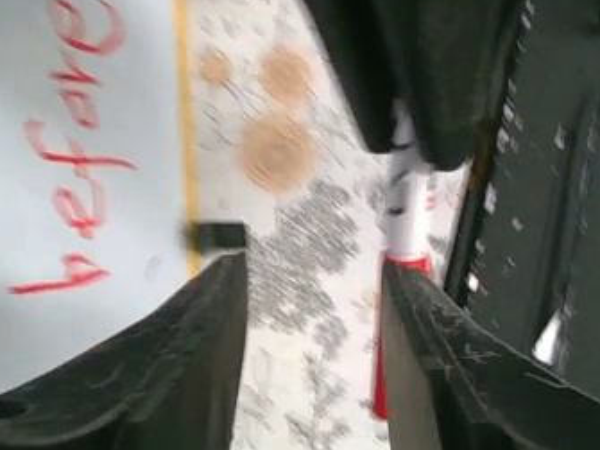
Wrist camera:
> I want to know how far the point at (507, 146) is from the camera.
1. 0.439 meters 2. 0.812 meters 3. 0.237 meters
1
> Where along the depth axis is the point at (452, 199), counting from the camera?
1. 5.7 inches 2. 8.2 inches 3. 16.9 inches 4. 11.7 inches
3
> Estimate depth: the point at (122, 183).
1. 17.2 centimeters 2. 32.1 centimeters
2
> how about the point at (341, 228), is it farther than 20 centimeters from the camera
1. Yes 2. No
1
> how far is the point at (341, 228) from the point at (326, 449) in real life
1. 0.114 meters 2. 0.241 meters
1
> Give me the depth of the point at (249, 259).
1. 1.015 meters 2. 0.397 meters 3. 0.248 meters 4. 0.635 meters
2
